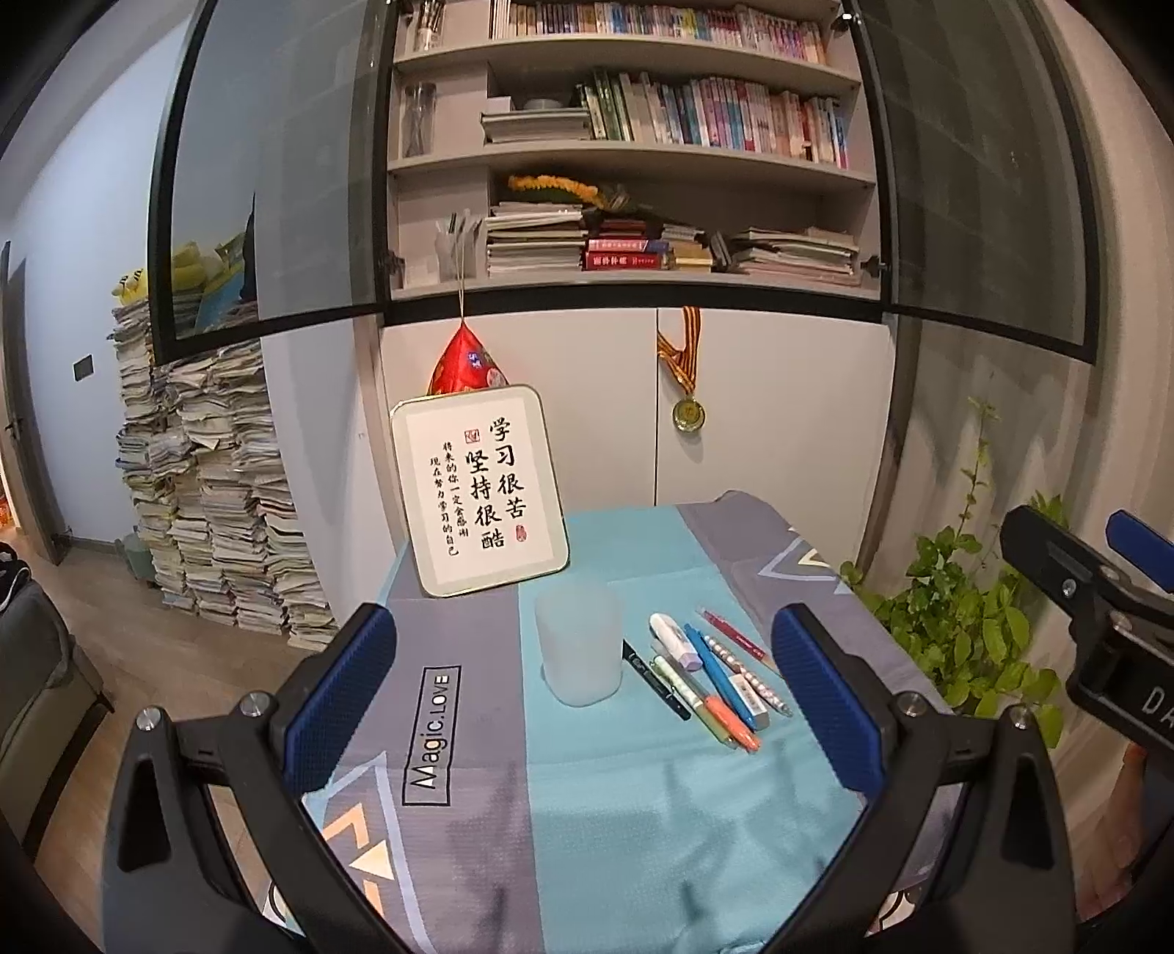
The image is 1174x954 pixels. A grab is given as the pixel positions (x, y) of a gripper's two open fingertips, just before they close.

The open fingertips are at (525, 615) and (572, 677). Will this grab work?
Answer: Yes

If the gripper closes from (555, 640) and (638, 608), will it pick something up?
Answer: No

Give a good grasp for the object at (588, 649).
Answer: [[528, 638], [632, 633]]

